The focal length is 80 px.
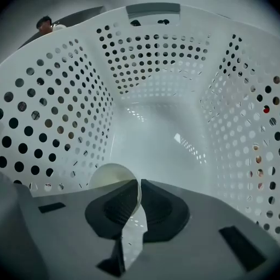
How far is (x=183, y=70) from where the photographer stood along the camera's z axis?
0.117m

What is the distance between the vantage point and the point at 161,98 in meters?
0.177

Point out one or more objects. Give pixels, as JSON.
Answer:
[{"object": "cup", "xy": [110, 178]}]

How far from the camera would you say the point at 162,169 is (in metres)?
0.152

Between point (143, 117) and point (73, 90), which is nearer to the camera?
point (73, 90)

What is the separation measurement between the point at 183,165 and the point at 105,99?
20.1 centimetres

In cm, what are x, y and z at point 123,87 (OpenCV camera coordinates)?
(-3.5, -11.3, 15.8)

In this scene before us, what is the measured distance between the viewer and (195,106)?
0.171m

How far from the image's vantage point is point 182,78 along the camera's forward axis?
132mm

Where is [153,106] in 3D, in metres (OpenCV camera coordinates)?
(0.034, -0.082, 0.192)

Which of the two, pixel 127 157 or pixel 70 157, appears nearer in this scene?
pixel 70 157

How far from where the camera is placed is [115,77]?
13.9 centimetres

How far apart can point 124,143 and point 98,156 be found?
62mm

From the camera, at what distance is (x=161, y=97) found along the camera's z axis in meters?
0.176

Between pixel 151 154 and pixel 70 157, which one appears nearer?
pixel 70 157

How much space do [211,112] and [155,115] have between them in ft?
0.398

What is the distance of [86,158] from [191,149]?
0.620ft

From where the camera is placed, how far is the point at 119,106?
19.7 cm
